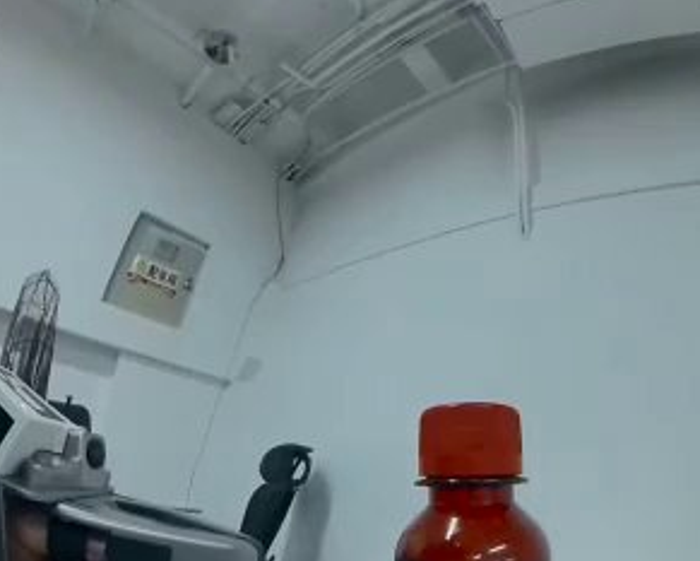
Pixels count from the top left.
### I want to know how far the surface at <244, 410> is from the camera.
around 208 cm

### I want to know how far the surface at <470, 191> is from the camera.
around 159 cm

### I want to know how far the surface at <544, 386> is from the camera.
around 92 cm

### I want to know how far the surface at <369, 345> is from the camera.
around 158 cm

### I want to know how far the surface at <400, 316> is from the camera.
around 152 cm

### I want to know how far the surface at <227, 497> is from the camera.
around 178 cm

